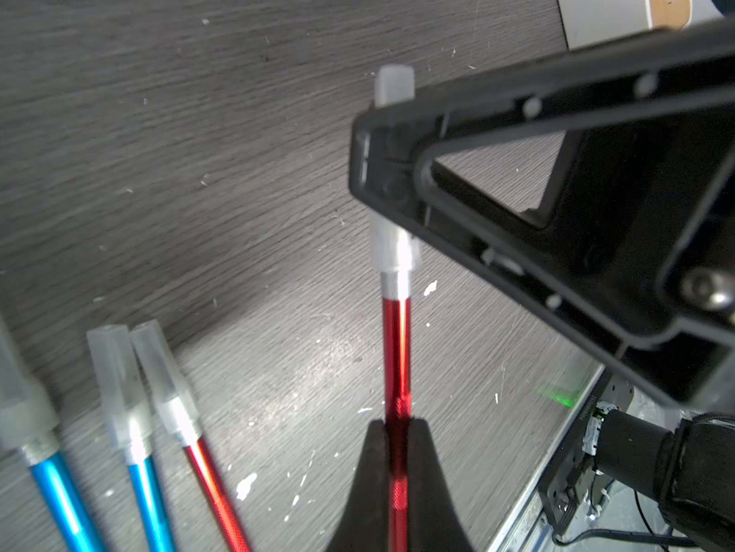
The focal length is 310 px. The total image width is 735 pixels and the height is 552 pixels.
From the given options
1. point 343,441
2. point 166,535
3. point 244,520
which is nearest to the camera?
point 166,535

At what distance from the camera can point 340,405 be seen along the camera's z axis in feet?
0.563

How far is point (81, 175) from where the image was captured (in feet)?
0.368

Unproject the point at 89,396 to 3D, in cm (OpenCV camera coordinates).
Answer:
(-9.9, 4.0, 11.9)

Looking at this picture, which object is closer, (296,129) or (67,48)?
(67,48)

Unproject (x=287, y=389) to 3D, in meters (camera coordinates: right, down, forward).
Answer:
(-0.038, 0.052, 0.156)

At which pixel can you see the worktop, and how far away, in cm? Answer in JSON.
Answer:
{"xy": [182, 166], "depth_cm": 12.6}

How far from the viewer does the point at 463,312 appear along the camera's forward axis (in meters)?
0.217

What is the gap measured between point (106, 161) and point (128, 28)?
4.5 cm

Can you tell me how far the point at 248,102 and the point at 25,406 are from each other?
0.125 metres

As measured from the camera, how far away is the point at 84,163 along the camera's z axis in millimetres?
112

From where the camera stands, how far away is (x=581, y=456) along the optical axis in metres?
0.309

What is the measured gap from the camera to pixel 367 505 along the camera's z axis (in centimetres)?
6.5

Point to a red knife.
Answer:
(396,353)

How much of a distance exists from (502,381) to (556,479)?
0.420 feet

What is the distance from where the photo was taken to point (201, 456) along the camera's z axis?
5.40 inches

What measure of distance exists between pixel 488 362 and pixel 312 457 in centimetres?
14.4

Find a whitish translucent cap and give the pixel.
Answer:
(393, 86)

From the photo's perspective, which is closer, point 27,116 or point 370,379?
point 27,116

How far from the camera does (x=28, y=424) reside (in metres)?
0.106
